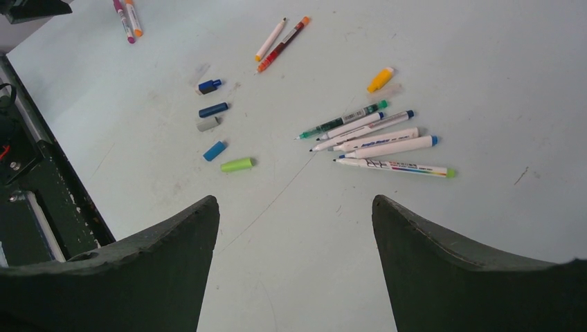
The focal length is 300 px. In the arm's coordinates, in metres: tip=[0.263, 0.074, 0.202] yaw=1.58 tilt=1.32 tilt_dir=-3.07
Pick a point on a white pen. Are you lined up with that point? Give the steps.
White pen: at (426, 141)
Spot straight below the gripper: (336, 255)
Gap right in the image ~ 0.110 m
Gap up in the image ~ 0.119 m
Image right, in the arm's axes = (cos(yaw), sin(yaw)) = (cos(1.58), sin(1.58)) = (-0.009, 1.000)
Image up, in the arm's axes = (-sin(yaw), cos(yaw)) = (-1.000, -0.009)
Move = gap right * image right + gap up * image up = 0.110 * (-0.009, 1.000) + 0.119 * (-1.000, -0.009) = (-0.120, 0.109) m
Target = tip + move = (0.263, 0.074) + (-0.120, 0.109) = (0.143, 0.183) m
Length of the move = sqrt((-0.120)**2 + 0.109**2) = 0.162 m
Lined up (within 0.02 m)? 0.162 >= 0.02, so no
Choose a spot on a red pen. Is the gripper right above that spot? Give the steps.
Red pen: at (272, 57)
Spot straight below the gripper: (336, 255)
Gap right in the image ~ -0.077 m
Gap up in the image ~ 0.284 m
Image right, in the arm's axes = (cos(yaw), sin(yaw)) = (cos(1.58), sin(1.58)) = (-0.009, 1.000)
Image up, in the arm's axes = (-sin(yaw), cos(yaw)) = (-1.000, -0.009)
Move = gap right * image right + gap up * image up = -0.077 * (-0.009, 1.000) + 0.284 * (-1.000, -0.009) = (-0.283, -0.080) m
Target = tip + move = (0.263, 0.074) + (-0.283, -0.080) = (-0.020, -0.006) m
Length of the move = sqrt((-0.283)**2 + (-0.080)**2) = 0.294 m
Lined up (within 0.02 m)? 0.294 >= 0.02, so no
